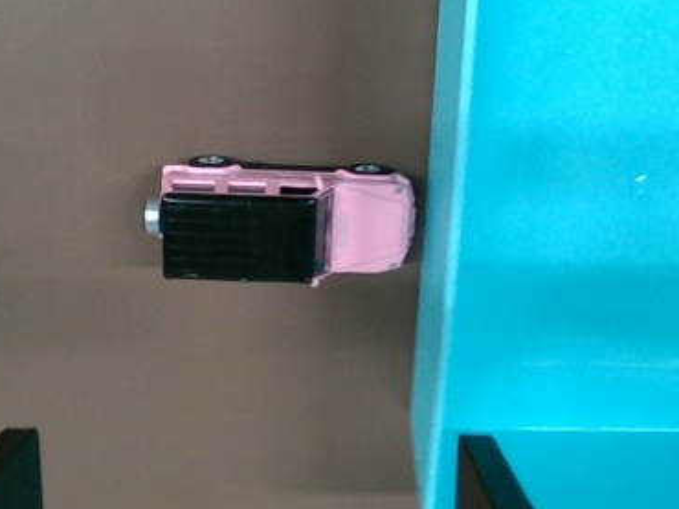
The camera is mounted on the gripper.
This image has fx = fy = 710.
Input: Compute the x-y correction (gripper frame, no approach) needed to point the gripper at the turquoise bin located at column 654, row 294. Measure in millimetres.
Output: right: 206 mm and down: 24 mm
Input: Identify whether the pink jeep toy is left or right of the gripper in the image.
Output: left
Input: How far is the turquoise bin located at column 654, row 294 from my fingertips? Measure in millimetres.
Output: around 301 mm
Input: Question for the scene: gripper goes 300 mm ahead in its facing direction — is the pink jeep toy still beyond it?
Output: no
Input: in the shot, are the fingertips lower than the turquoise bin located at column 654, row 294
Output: yes
